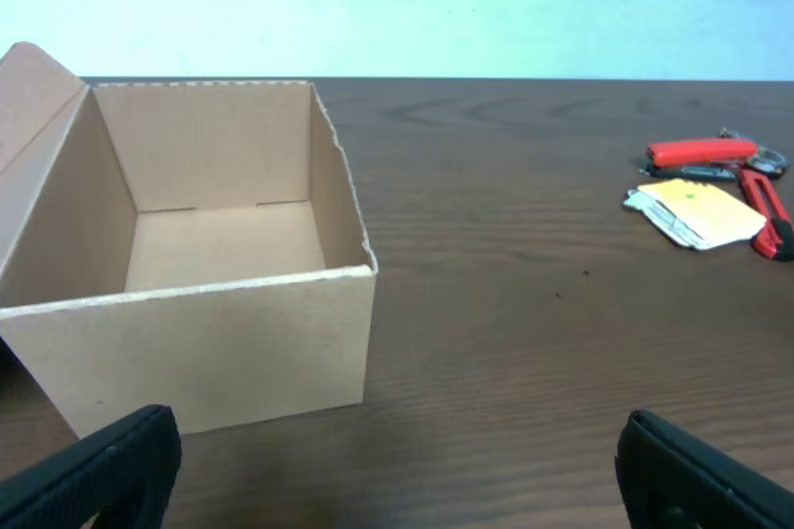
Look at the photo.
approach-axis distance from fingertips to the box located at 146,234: 243 mm
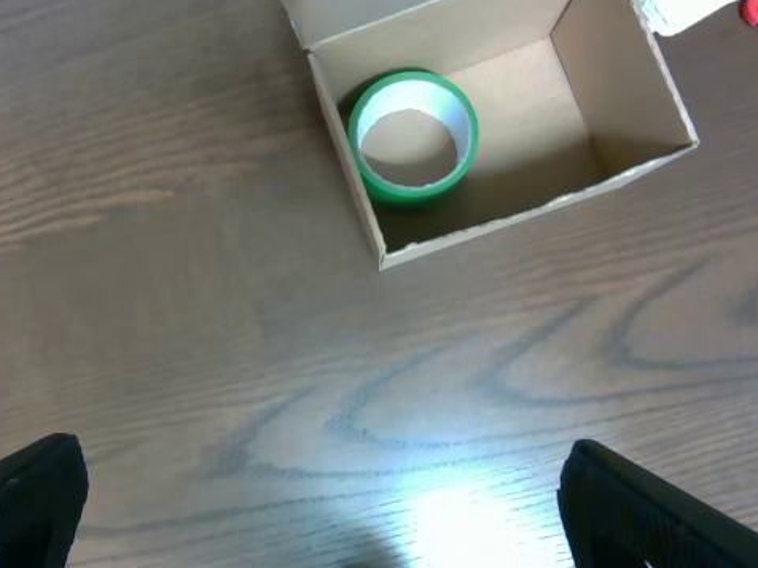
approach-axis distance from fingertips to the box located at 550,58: 366 mm
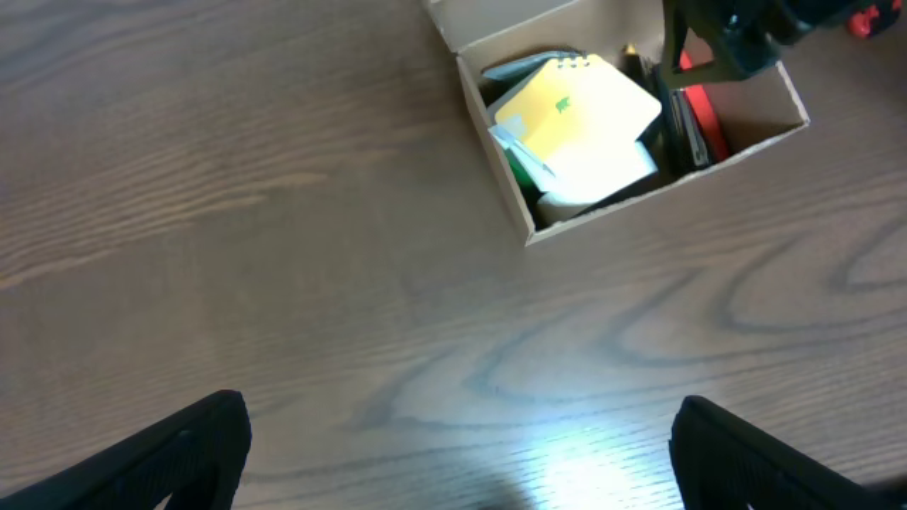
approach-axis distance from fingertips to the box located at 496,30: 280 mm
